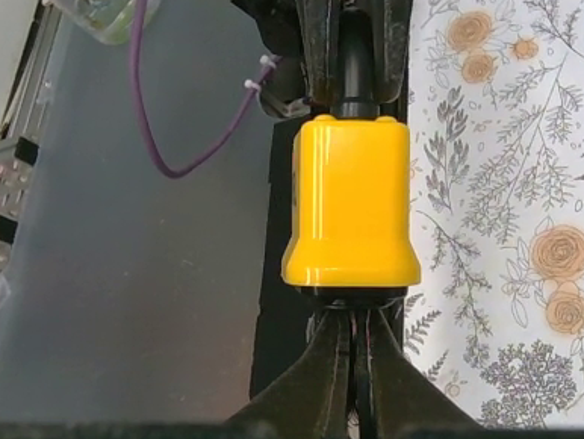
- point (347, 354) distance from viewpoint (inches): 4
- 3D distance between point (206, 230) and point (525, 288) (inches): 12
- point (525, 288) or point (206, 230) farther away: point (206, 230)
- estimated depth of point (112, 344) (inches): 23
- point (551, 177) depth (inches): 16
